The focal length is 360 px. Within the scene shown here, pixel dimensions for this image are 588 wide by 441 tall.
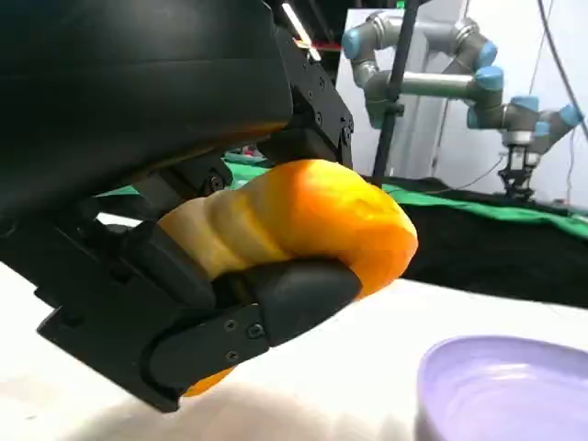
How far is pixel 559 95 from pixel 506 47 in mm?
345

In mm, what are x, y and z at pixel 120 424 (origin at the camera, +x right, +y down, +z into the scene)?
(-77, 88, 155)

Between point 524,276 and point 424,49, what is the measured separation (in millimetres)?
1430

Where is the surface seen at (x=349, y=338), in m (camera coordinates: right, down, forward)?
(0.040, 0.092, 0.283)

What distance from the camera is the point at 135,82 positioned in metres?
0.060

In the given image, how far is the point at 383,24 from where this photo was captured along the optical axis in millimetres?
1462

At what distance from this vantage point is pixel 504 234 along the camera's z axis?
698mm

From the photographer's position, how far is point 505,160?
1.213 metres

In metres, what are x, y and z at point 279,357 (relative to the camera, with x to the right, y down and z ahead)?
(-0.012, 0.089, 0.236)

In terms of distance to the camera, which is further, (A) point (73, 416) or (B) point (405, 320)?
(B) point (405, 320)

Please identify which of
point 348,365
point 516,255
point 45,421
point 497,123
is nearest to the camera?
point 45,421

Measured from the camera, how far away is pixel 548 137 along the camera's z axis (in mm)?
1283

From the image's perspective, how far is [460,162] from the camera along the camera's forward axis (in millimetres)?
1829

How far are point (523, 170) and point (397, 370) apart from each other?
120.5 centimetres

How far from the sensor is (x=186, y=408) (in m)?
0.172

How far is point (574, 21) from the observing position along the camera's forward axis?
5.735 ft

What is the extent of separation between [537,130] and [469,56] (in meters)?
0.579

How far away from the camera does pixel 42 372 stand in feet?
0.596

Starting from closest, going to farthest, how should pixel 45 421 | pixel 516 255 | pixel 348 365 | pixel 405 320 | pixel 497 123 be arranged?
pixel 45 421, pixel 348 365, pixel 405 320, pixel 516 255, pixel 497 123

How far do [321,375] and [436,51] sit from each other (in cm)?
191.0

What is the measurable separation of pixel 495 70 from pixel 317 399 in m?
1.226

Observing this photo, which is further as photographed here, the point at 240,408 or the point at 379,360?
the point at 379,360

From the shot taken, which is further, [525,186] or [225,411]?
[525,186]
